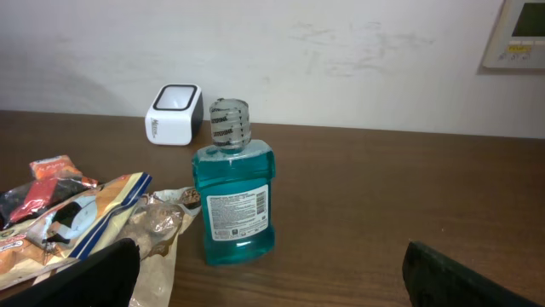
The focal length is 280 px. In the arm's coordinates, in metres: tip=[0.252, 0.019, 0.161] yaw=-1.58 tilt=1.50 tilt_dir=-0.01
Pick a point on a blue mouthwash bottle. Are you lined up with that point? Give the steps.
Blue mouthwash bottle: at (233, 163)
Spot straight below the gripper: below the picture
Gap right in the picture ≈ -0.032 m
Gap up in the picture ≈ 0.138 m
Picture right, in the arm's axes = (cos(yaw), sin(yaw)) = (cos(-1.58), sin(-1.58)) = (-0.009, -1.000)
Picture up, in the arm's axes = (-sin(yaw), cos(yaw)) = (1.000, -0.009)
Move = gap right * picture right + gap up * picture up = -0.032 * (-0.009, -1.000) + 0.138 * (1.000, -0.009) = (0.138, 0.031) m
Target = tip + move = (0.252, 0.019) + (0.138, 0.031) = (0.390, 0.050) m
Length of the move = sqrt(0.138^2 + 0.031^2) = 0.141 m
Lined up (within 0.02 m)? 0.141 >= 0.02, so no
